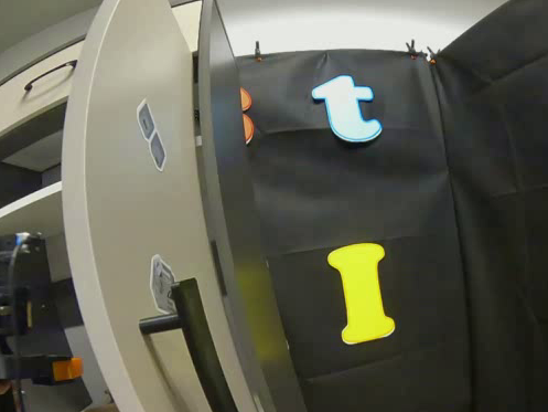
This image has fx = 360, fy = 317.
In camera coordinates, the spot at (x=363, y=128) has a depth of 43.4 inches.
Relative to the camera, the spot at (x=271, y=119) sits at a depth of 43.4 inches.
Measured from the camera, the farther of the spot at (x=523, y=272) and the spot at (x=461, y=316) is the spot at (x=461, y=316).
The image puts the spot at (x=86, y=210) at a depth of 6.1 inches.
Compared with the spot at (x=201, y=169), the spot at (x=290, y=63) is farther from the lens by 30.2 inches.
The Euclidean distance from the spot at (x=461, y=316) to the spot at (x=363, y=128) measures 30.4 inches.
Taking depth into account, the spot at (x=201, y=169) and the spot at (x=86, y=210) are 10.2 inches apart.
